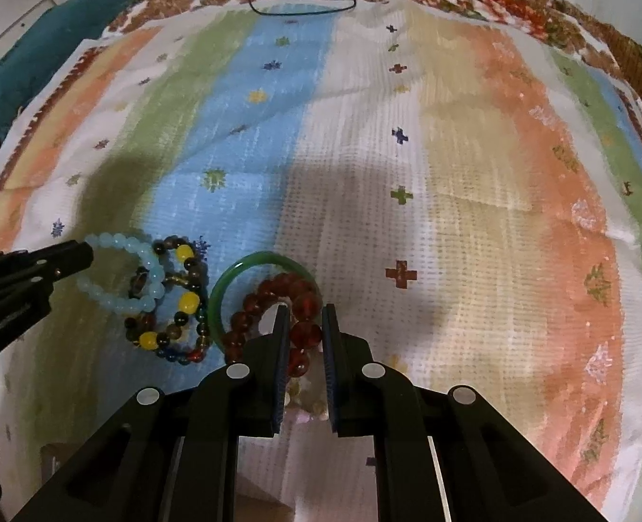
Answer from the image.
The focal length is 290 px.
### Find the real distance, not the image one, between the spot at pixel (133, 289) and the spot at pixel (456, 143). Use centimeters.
28.2 cm.

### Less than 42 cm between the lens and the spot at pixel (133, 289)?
Yes.

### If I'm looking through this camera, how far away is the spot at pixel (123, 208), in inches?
8.4 in.

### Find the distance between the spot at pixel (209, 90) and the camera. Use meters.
0.265 m.

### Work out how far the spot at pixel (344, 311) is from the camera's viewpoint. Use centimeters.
17.1 cm.

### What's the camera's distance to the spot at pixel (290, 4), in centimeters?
35.4 cm.

